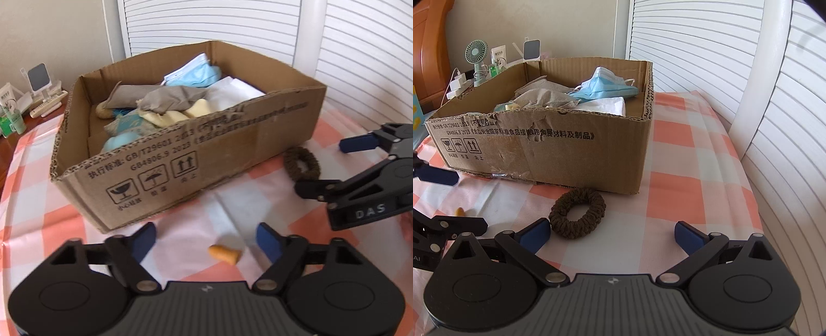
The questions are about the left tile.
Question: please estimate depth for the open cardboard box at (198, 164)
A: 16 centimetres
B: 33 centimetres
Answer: A

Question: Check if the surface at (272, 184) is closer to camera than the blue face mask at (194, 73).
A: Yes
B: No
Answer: A

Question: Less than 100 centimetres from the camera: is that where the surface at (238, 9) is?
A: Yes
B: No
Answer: A

